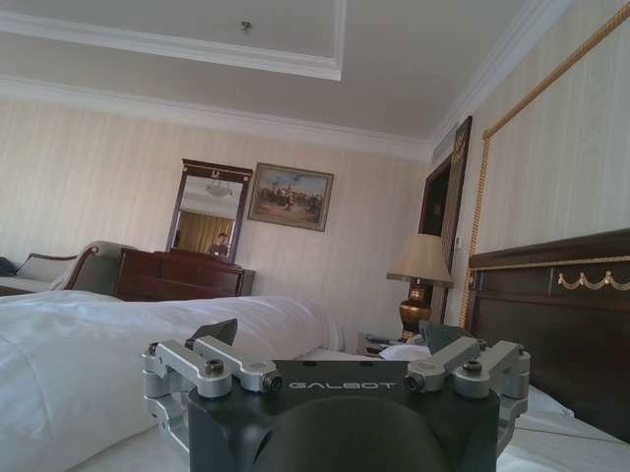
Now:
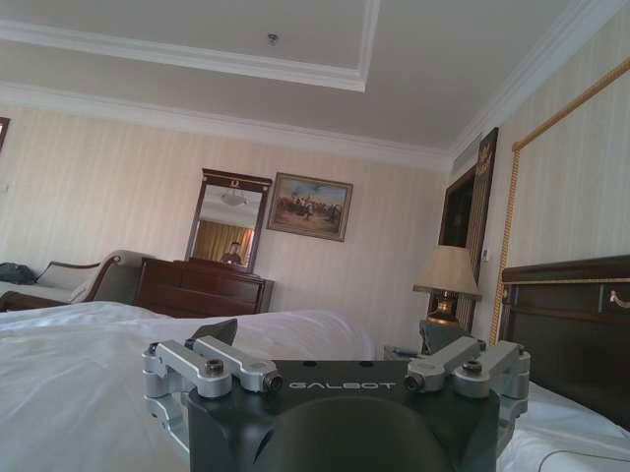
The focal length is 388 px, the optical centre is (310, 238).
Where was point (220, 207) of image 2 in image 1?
[205, 199]
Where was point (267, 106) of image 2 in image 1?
[246, 96]
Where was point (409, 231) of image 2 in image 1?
[389, 221]
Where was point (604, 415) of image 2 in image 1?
[551, 393]
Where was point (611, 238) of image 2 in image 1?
[564, 222]
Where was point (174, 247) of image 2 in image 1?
[155, 238]
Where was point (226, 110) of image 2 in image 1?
[206, 100]
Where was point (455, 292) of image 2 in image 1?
[427, 279]
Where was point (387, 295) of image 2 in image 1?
[367, 284]
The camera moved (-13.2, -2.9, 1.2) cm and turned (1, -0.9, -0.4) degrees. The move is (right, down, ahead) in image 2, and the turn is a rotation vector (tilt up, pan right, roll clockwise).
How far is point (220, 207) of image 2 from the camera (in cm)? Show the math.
Match in image 1: (205, 199)
Lens distortion: small
Without the rotation = (205, 199) rotated by (-1, 0.9, 0.4) degrees = (212, 205)
Parallax in x = 212 - 220 = -8 px, too small to triangulate
Estimated depth ≈ 388.0 cm
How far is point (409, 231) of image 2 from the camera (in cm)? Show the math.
Match in image 1: (389, 221)
Lens distortion: small
Without the rotation = (389, 221) rotated by (-1, 0.9, 0.4) degrees = (395, 228)
Parallax in x = 395 - 409 = -14 px
Pixels from centre = 395 - 310 = 85 px
Depth = (focal length × move right - pixels from centre × move ahead) / parallax = (388 × (-13.2) - 85 × 1.2) / (-14) = (-5121.6 - 102) / (-14) = -5223.6 / (-14) = 373.1 cm
